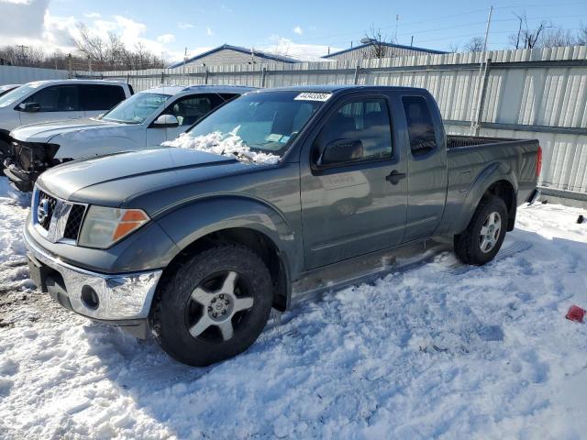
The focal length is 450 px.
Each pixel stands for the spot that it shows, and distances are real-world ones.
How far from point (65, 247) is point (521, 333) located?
10.9 feet

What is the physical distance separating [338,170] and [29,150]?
16.4 ft

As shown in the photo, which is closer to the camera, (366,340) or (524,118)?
(366,340)

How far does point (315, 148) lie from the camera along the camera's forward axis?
3.33m

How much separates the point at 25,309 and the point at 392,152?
11.0ft

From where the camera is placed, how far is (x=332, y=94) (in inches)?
141

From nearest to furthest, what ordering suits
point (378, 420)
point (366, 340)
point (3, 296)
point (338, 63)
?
point (378, 420) → point (366, 340) → point (3, 296) → point (338, 63)

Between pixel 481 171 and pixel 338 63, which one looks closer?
pixel 481 171

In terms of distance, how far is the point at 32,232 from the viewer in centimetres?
309

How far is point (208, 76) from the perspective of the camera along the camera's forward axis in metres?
15.7

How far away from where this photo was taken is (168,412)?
2.56 metres

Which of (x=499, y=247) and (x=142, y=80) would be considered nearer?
(x=499, y=247)

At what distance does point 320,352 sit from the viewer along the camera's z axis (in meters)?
3.15

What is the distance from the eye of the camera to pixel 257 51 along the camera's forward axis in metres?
32.6

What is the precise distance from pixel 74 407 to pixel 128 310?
626 mm

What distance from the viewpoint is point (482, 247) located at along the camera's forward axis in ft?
16.1

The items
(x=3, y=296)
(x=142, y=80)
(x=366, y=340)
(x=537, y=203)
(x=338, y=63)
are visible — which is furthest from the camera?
(x=142, y=80)

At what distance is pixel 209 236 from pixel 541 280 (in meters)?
3.44

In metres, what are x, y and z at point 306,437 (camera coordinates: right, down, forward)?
(0.07, 1.17, 2.42)

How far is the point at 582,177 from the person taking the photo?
27.0ft

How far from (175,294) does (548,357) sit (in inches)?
103

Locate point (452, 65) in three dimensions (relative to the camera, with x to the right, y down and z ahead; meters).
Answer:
(3.37, -3.28, 9.51)

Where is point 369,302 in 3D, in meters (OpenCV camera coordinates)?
(0.66, 0.71, 3.90)
